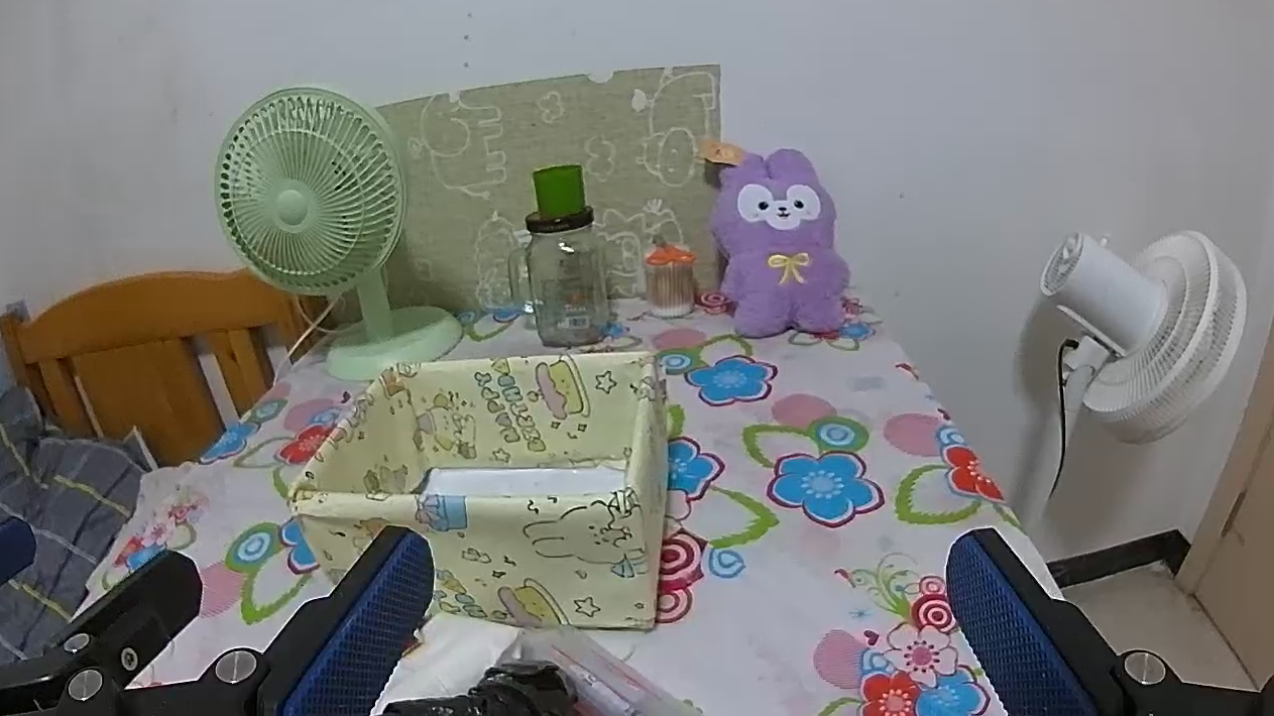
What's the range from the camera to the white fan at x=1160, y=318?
59.7 cm or so.
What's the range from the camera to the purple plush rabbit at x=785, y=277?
63.4 cm or so.
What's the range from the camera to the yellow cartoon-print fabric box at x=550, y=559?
29.2 cm or so.
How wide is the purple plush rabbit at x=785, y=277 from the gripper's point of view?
It's about 11.9 cm across.
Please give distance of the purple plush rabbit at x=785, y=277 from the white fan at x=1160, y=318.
Close to 47.8 cm.
